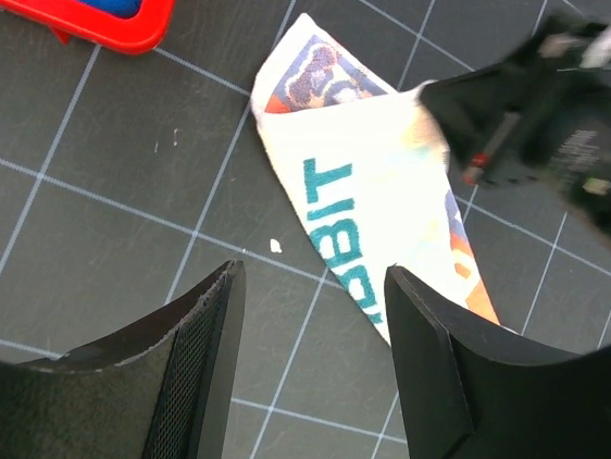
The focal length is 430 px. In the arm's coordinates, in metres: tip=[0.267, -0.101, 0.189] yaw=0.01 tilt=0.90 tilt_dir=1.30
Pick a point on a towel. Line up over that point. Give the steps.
Towel: at (358, 153)
Where the gripper would land: (237, 242)
Offset right in the image ≈ 0.089 m
Offset up in the image ≈ 0.067 m
Image right, in the arm's axes = (cos(yaw), sin(yaw)) = (cos(0.01), sin(0.01)) = (1.000, 0.010)
Image up, in the arm's axes = (-sin(yaw), cos(yaw)) = (-0.010, 1.000)
Move = offset right · image right + offset up · image up = 0.089 · (1.000, 0.010) + 0.067 · (-0.010, 1.000) = (0.088, 0.068) m
Target = tip + move = (0.267, -0.101) + (0.088, 0.068) = (0.355, -0.033) m
Distance to move = √(0.088² + 0.068²) = 0.111 m
Already lined up (within 0.02 m)? 0.111 ≥ 0.02, so no
